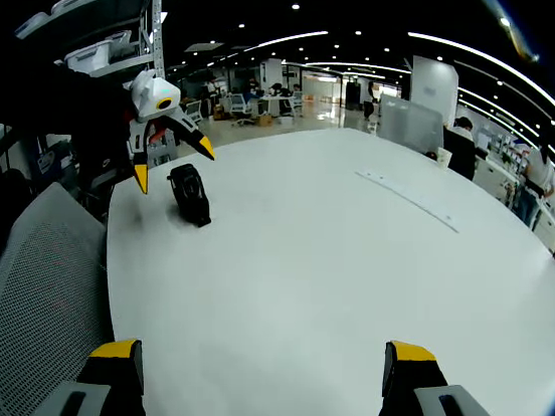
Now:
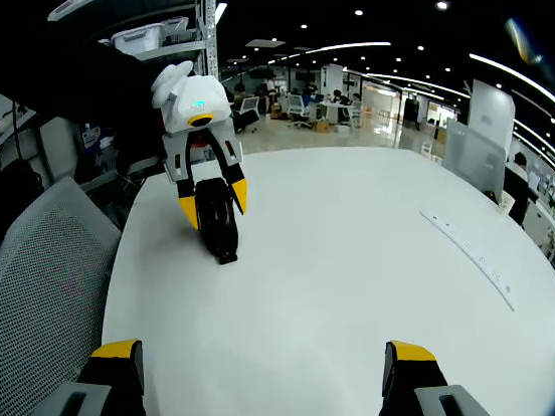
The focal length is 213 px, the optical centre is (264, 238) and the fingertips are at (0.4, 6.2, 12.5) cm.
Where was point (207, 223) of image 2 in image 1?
[184, 197]
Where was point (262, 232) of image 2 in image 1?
[228, 218]
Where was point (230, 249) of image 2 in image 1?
[205, 217]
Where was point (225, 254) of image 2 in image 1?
[201, 219]
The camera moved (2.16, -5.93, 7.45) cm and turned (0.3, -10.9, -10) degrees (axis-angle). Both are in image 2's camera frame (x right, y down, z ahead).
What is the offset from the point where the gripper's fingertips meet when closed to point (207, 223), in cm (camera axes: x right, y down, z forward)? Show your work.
In image 1: (184, 197)
Lens distortion: too large to triangulate
Depth ≈ 26.3 cm
Right of the camera ≈ -7.2 cm
Down from the camera ≈ -2.0 cm
From the fingertips = (right, down, depth) − fingertips = (-7.2, -2.0, 26.3) − (0.4, 6.2, 12.5) = (-7.6, -8.2, 13.8) cm
Between the fingers? no
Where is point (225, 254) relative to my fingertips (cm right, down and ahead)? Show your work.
In image 1: (201, 219)
Lens distortion: small
With the camera's turn undone = (201, 219) rotated by (-0.3, 10.9, 10) degrees = (247, 214)
Disparity in y = 214 − 254 = -40 px
Pixels from centre = 214 − 238 = -24 px
Depth = (focal length × move down − pixels from centre × move ahead) ÷ disparity = (213 × (-5.93) − (-24) × 7.45) ÷ (-40) = (-1263.09 − (-178.8)) ÷ (-40) = -1084.29 ÷ (-40) = 27.1 cm
Right of the camera = (x − centre x) × depth ÷ focal length = (225 − 264) × 27.1 ÷ 213 = -5.0 cm
Down from the camera = (y − centre y) × depth ÷ focal length = (254 − 238) × 27.1 ÷ 213 = 2.0 cm
From the fingertips = (right, down, depth) − fingertips = (-5.0, 2.0, 27.1) − (0.4, 6.2, 12.5) = (-5.4, -4.2, 14.6) cm
Between the fingers? no
